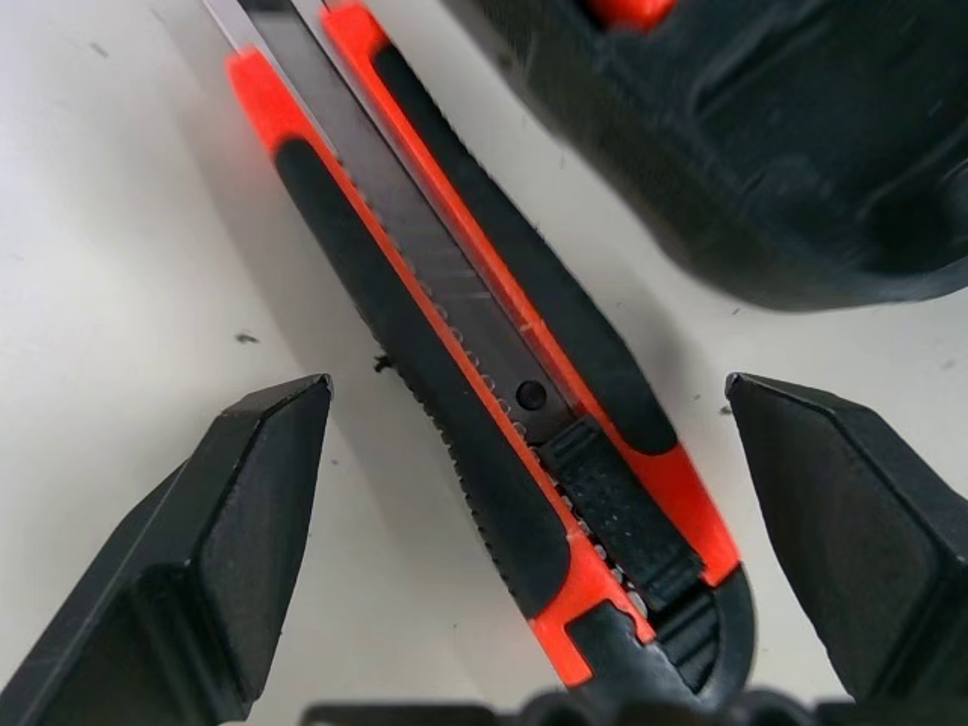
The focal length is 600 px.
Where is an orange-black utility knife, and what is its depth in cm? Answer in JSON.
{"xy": [607, 536], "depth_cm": 9.1}
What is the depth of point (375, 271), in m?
0.10
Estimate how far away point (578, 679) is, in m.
0.09
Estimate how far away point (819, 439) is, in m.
0.08
